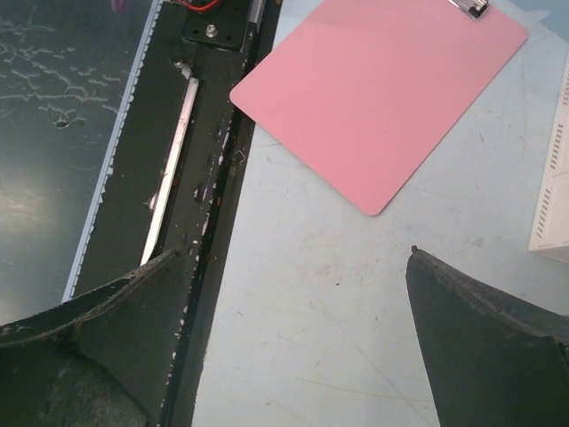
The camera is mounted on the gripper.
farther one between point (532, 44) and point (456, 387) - point (532, 44)
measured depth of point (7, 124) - 17.4 in
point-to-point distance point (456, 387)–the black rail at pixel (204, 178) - 14.3 in
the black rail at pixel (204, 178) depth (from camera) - 16.8 in
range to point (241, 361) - 15.5 in
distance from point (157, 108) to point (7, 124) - 6.7 in
